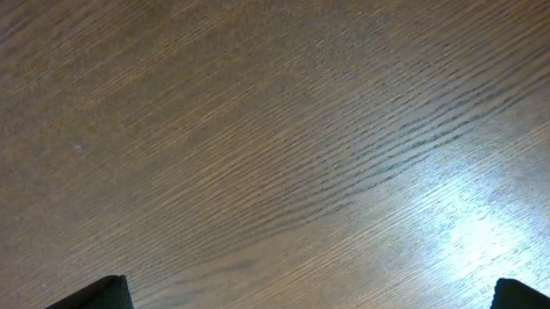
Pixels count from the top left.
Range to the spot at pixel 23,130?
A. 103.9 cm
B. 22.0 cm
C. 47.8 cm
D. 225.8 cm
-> B. 22.0 cm
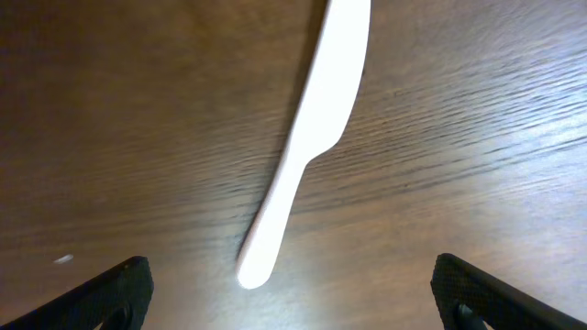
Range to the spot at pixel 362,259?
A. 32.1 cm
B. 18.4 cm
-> B. 18.4 cm
